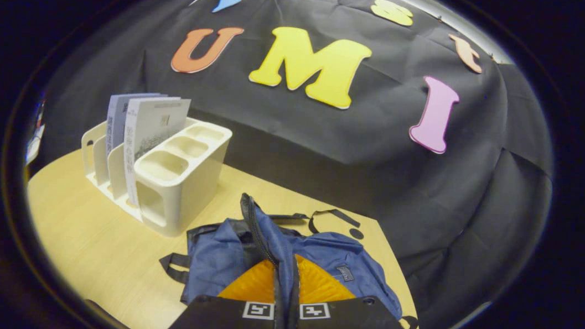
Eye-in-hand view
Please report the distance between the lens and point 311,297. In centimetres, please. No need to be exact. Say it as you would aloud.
seven centimetres
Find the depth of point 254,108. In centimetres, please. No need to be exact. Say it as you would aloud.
fifty-nine centimetres
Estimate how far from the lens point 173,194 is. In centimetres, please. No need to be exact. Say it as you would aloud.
twenty-three centimetres
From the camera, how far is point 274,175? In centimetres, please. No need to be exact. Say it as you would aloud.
sixty-four centimetres
